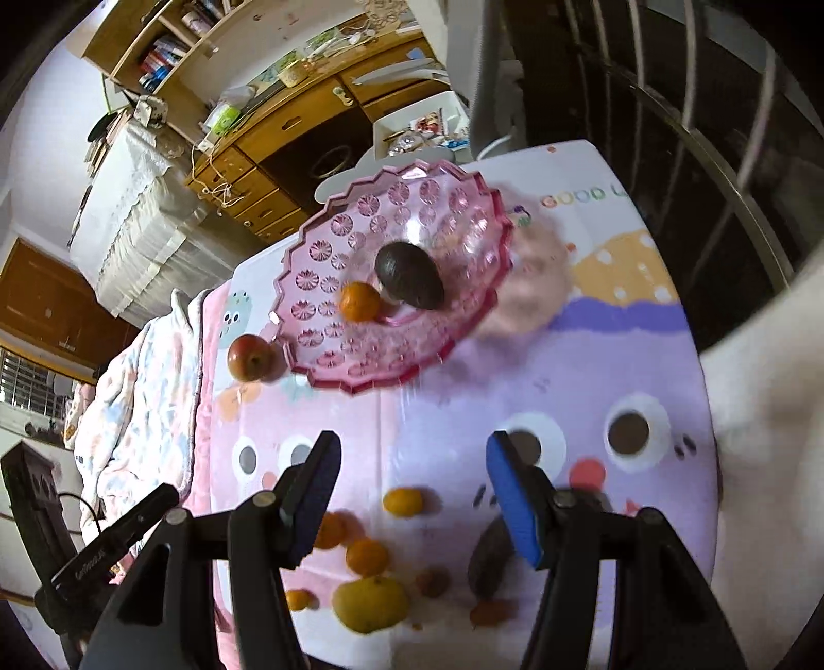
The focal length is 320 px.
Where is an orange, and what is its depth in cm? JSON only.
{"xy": [359, 299], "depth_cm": 33.6}
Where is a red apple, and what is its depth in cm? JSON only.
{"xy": [250, 356], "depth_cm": 37.6}
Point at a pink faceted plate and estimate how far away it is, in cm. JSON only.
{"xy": [439, 207], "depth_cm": 33.7}
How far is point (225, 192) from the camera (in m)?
1.085
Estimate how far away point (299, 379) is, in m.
0.389
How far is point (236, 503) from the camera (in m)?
0.379
